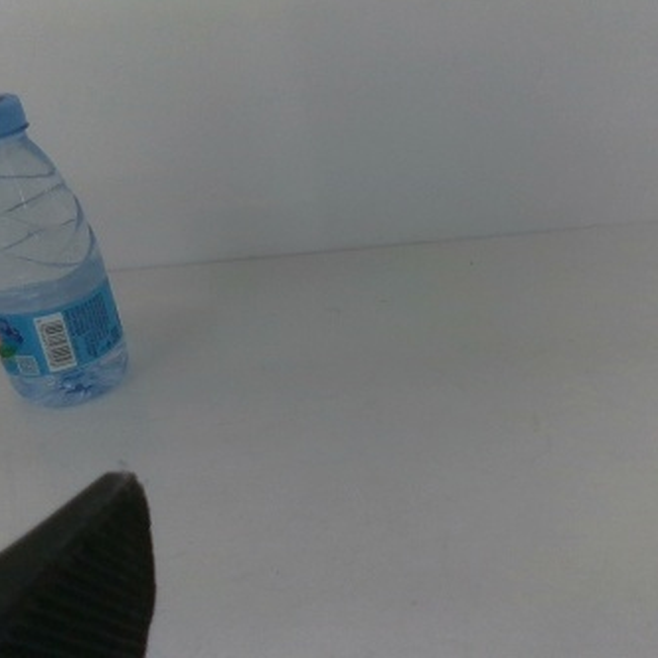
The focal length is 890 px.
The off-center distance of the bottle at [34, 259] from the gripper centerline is 7 in left.
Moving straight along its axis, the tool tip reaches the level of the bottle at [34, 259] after 13 in.
